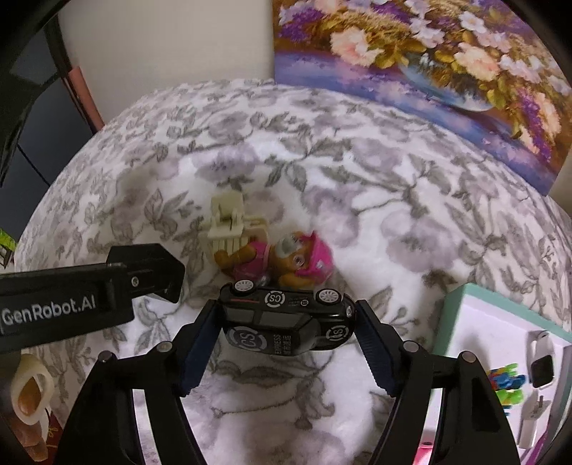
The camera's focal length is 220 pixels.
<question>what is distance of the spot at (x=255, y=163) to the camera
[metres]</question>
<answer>0.226 metres</answer>
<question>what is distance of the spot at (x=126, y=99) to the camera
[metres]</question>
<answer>0.571 metres</answer>
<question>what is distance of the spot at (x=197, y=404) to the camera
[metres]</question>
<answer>0.120 metres</answer>
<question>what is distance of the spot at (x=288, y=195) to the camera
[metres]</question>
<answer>0.200 metres</answer>
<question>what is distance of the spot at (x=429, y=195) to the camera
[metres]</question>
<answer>0.188 metres</answer>
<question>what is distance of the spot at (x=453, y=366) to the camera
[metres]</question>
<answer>0.058 metres</answer>
